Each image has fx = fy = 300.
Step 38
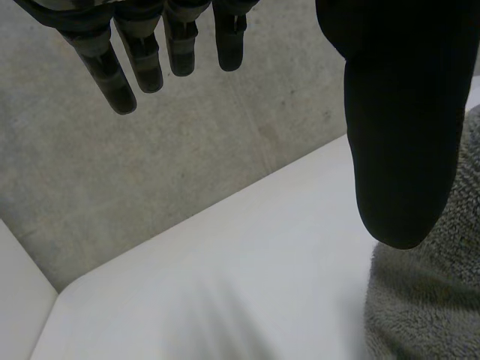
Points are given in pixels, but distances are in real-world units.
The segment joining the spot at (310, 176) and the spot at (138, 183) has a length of 15.1 in.
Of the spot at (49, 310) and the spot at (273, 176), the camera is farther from the spot at (273, 176).
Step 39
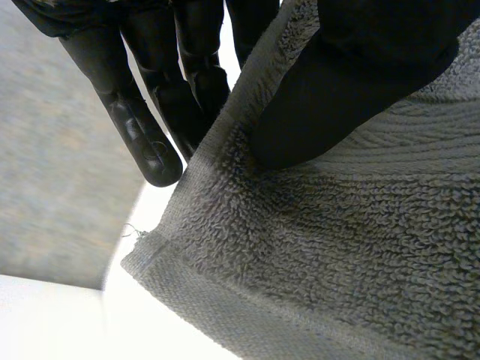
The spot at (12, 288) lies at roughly 18.6 in from the camera.
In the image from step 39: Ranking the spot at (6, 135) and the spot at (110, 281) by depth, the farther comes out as the spot at (110, 281).
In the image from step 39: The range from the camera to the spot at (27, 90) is 18.4 in.
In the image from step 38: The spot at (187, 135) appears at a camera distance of 26.8 in.
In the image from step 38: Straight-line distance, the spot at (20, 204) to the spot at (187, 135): 14.5 in.
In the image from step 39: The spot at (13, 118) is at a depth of 18.3 in.
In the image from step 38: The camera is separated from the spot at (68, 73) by 22.8 in.
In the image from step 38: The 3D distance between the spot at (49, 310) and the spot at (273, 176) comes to 21.9 in.
